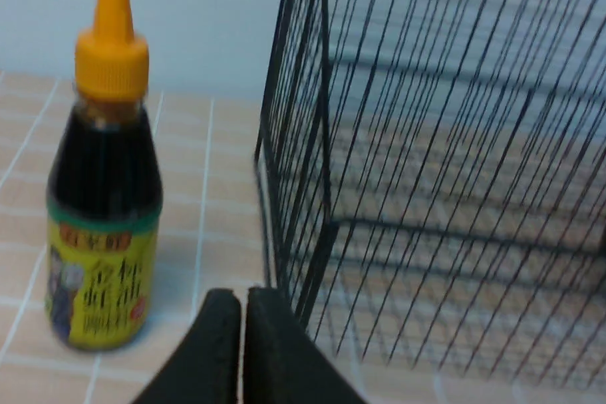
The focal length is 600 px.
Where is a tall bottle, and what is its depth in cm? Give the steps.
Location: (104, 192)
Edge pixels: (56, 158), (156, 160)
Span in pixels = sqrt((156 - 56)**2 + (160 - 158)**2) = 100 px
Physical span ~ 4.6 cm
Depth = focal length * physical span / span in pixels = 600 * 4.6 / 100 = 27.6 cm
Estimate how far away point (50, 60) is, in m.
0.570
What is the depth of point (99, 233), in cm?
27.7
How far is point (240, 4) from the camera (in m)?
0.551
